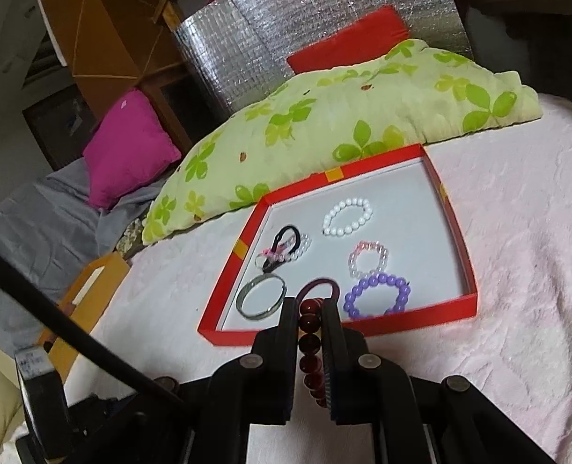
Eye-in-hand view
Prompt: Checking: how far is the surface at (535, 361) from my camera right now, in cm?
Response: roughly 12.4 cm

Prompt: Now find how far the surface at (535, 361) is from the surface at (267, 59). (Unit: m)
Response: roughly 1.113 m

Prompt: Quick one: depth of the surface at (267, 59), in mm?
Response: roughly 928 mm

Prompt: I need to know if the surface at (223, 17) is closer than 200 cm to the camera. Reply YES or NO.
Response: YES

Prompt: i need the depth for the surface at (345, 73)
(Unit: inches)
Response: roughly 24.4 in

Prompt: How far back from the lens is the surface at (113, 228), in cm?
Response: roughly 75.2 cm

